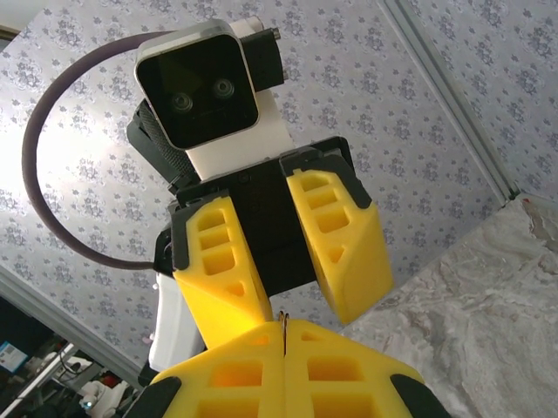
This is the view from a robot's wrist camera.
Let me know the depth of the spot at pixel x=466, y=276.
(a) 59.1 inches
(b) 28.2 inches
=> b
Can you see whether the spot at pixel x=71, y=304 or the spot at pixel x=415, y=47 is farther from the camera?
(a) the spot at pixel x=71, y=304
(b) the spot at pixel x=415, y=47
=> a
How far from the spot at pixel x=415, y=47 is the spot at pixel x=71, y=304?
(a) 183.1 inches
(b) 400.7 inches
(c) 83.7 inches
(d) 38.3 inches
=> d
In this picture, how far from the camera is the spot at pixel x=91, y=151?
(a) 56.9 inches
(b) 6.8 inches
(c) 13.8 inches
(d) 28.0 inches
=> d
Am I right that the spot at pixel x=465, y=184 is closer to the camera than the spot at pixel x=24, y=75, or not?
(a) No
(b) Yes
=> a
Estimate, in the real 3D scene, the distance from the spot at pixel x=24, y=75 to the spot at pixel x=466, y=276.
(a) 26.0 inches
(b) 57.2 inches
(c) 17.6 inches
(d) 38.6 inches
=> d
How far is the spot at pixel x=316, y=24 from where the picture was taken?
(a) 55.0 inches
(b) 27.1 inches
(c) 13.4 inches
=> b
